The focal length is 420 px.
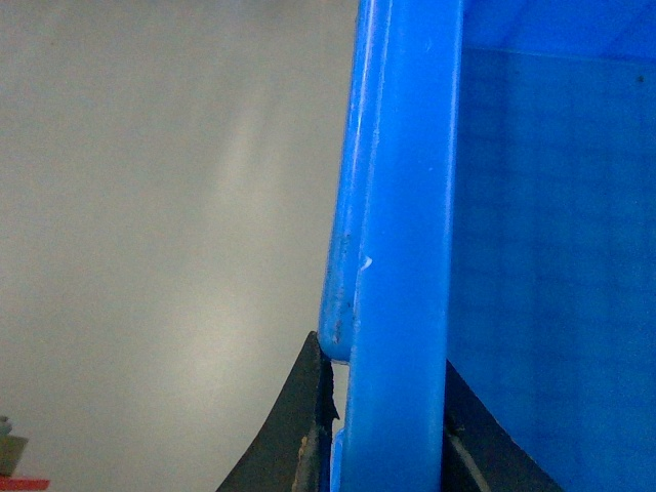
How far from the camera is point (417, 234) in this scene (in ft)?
0.226

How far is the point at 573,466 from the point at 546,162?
16.7 centimetres

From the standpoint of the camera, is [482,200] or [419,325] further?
[482,200]

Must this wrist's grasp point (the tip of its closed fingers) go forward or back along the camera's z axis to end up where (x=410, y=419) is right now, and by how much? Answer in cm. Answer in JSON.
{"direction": "back", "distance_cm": 3.9}

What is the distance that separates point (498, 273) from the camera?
23.7 centimetres

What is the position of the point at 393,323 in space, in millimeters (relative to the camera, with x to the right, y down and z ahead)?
(9, 11, 65)

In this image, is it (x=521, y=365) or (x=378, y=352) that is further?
(x=521, y=365)

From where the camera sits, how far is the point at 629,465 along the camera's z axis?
0.221 m

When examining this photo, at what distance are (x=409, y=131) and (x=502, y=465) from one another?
5.7cm

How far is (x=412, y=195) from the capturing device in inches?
2.78

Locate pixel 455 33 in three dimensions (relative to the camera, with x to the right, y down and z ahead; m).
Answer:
(0.022, -0.042, 0.077)

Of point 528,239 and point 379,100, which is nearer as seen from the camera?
point 379,100

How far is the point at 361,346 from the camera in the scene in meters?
0.064

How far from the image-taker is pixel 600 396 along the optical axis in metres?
0.220

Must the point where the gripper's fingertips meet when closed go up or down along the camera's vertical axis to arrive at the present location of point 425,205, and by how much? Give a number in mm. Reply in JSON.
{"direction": "up", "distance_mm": 31}

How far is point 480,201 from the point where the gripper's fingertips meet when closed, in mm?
175

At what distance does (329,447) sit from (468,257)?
7.64 inches

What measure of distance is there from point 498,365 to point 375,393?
0.182 metres

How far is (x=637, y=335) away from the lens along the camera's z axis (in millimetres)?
235

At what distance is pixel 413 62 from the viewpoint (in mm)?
76

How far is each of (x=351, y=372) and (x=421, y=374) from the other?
0.011 meters

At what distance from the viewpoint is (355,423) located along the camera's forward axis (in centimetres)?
6.1

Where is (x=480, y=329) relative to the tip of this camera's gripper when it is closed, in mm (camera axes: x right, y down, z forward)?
(70, 18, 129)

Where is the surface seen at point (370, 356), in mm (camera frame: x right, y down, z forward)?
(5, 16, 64)

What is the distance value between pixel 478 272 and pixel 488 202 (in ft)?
0.142
